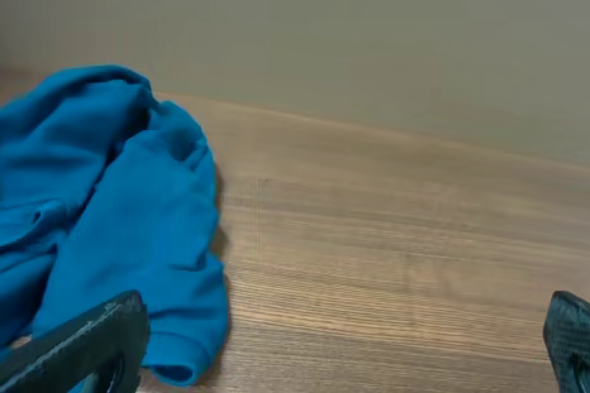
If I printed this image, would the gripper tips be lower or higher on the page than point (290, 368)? In the image, the gripper tips appear higher than point (290, 368).
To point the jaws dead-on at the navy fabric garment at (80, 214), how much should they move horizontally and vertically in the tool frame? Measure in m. Move the gripper 0.197 m left and 0.091 m down.
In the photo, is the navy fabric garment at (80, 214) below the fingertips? No.
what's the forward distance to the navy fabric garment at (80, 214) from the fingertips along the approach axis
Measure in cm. It's 18.1 cm.
